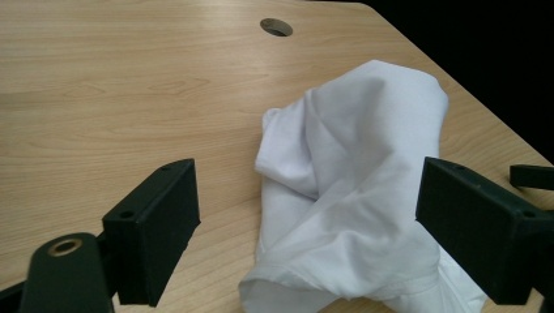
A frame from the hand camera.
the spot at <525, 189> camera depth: 319 millimetres.
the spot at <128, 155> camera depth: 224 millimetres.
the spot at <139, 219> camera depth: 62 millimetres.
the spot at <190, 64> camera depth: 313 millimetres.
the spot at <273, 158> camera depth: 205 millimetres.
